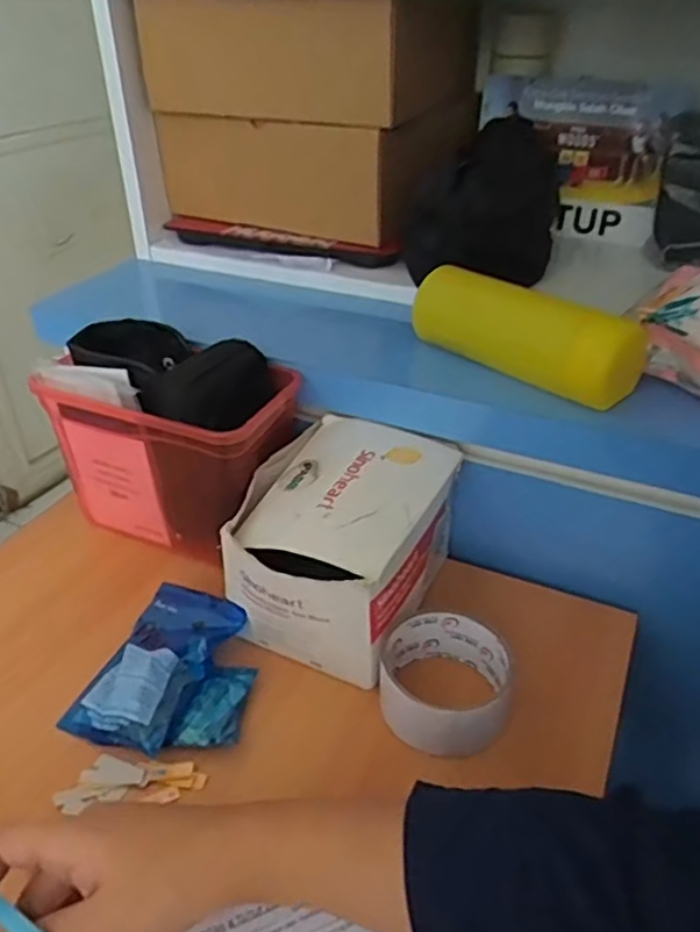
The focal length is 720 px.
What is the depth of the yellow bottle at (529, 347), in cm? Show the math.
Opposite edges: (413, 304), (642, 373)
Physical size ≈ 18.3 cm
Apparent size = √((642 − 413)² + (373 − 304)²) = 239 px
Depth = focal length × physical size / apparent size = 720 × 18.3 / 239 = 55.1 cm
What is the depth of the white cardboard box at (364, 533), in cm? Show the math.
Opposite edges: (382, 425), (285, 657)
Physical size ≈ 18.2 cm
Apparent size = √((382 − 285)² + (657 − 425)²) = 251 px
Depth = focal length × physical size / apparent size = 720 × 18.2 / 251 = 52.2 cm
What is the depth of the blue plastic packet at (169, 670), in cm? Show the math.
Opposite edges: (59, 720), (242, 719)
Physical size ≈ 12.0 cm
Apparent size = √((242 − 59)² + (720 − 719)²) = 183 px
Depth = focal length × physical size / apparent size = 720 × 12.0 / 183 = 47.2 cm
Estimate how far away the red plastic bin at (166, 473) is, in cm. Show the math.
Opposite edges: (29, 384), (303, 384)
Physical size ≈ 23.0 cm
Apparent size = 303 − 29 = 274 px
Depth = focal length × physical size / apparent size = 720 × 23.0 / 274 = 60.4 cm
